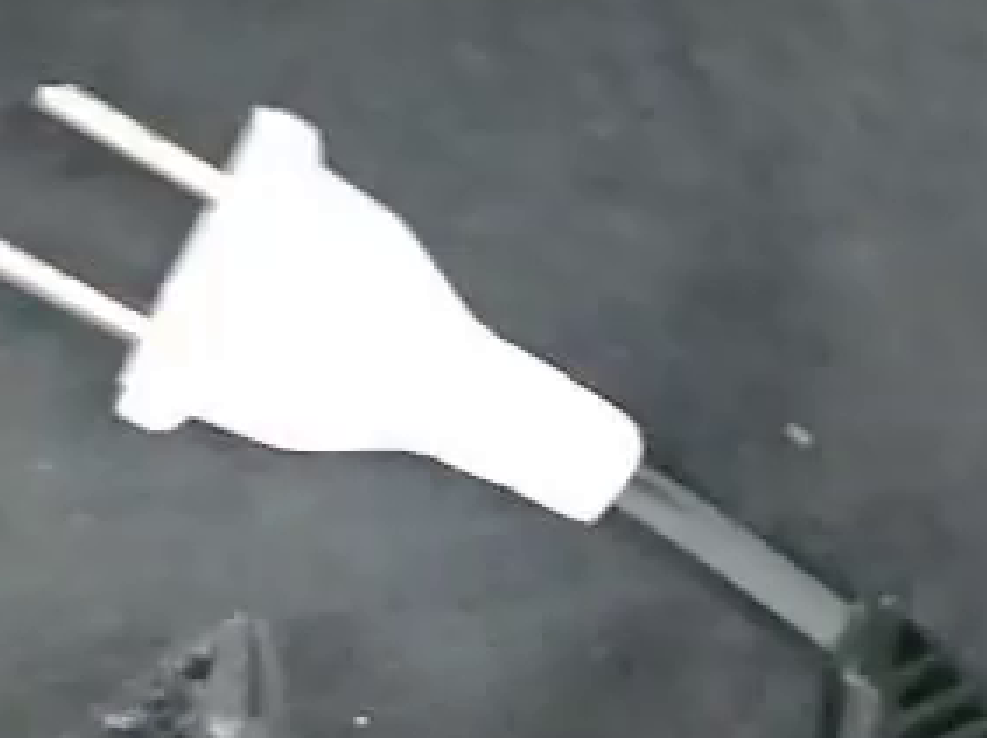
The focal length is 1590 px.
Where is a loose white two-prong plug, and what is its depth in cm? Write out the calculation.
Position in the image: (344, 327)
Opposite edges: (281, 450), (339, 176)
Span in pixels = √((339 - 281)² + (450 - 176)²) = 280 px
Actual span ≈ 2.3 cm
Distance = focal length × actual span / span in pixels = 1590 × 2.3 / 280 = 13.1 cm
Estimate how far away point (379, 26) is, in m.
0.12
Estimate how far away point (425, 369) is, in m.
0.13
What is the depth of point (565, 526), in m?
0.14
